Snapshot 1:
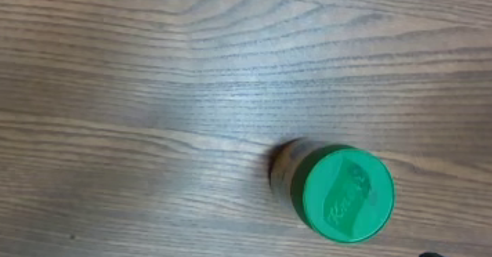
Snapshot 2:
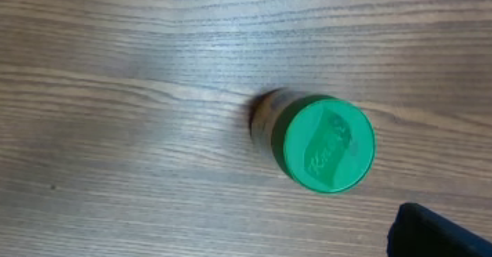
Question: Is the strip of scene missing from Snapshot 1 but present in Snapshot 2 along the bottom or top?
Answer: bottom

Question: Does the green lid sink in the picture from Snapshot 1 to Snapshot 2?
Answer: no

